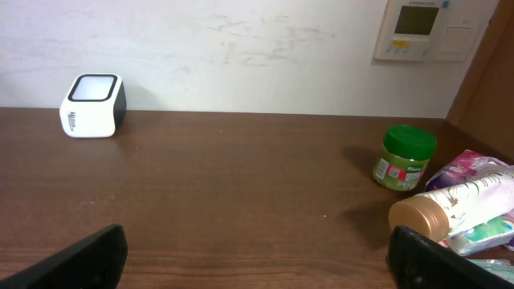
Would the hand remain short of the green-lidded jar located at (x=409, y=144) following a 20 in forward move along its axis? No
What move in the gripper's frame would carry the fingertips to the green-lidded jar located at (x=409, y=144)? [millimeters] Right by 209 mm, down by 75 mm, forward by 249 mm
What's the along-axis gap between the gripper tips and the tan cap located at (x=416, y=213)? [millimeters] 124 mm
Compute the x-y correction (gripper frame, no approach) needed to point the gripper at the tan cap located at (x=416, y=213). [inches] Right by 6.0 in, down by 3.5 in
